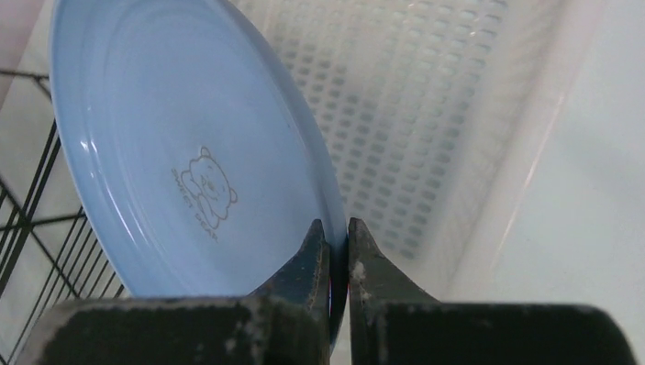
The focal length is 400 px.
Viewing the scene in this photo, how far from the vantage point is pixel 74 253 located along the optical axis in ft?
1.614

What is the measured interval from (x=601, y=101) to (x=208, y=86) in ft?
0.736

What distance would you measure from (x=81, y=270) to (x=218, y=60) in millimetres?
449

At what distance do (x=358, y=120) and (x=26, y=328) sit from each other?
0.564 metres

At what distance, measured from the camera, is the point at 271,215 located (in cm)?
16.8

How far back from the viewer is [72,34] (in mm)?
186

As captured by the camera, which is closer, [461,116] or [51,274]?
[461,116]

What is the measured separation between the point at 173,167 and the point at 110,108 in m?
0.047

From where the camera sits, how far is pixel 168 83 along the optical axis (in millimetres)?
178

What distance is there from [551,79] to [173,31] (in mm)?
217

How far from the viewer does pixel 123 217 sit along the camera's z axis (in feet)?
0.779

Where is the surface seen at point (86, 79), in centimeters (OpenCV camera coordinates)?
(-11.9, -5.2, 20.4)

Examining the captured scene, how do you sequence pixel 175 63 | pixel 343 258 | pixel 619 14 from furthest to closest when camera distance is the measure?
pixel 619 14 > pixel 175 63 > pixel 343 258

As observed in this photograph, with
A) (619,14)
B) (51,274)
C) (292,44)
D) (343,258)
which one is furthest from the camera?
(51,274)

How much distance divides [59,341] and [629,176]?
28.1cm

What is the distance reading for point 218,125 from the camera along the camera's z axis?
0.169 m

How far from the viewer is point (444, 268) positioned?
28.3cm

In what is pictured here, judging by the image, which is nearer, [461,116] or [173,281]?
[173,281]

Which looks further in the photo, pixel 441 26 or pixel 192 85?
pixel 441 26

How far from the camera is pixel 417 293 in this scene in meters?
0.078

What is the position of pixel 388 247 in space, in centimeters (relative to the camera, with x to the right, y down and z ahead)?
(5.1, 4.9, 29.9)

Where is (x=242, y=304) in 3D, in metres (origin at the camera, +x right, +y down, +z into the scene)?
(-0.007, 0.011, 0.035)

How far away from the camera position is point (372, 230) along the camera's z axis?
0.303m
